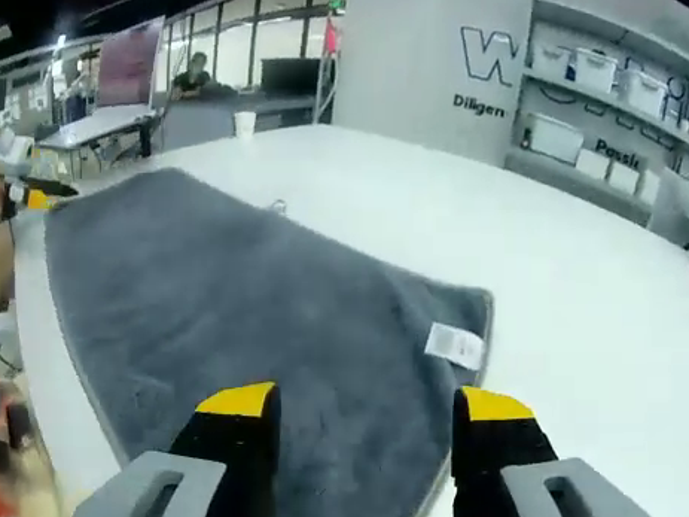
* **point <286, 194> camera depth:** 54.3 cm
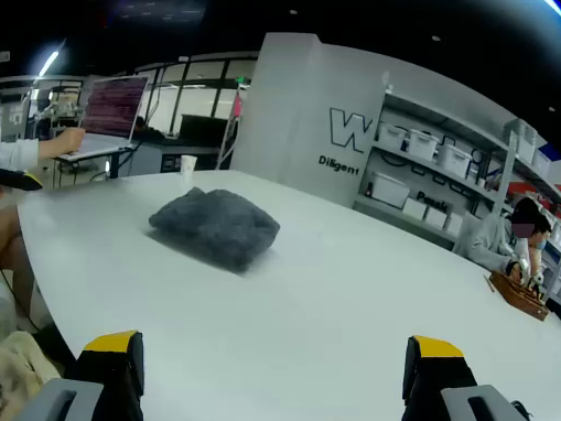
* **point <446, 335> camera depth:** 31.6 cm
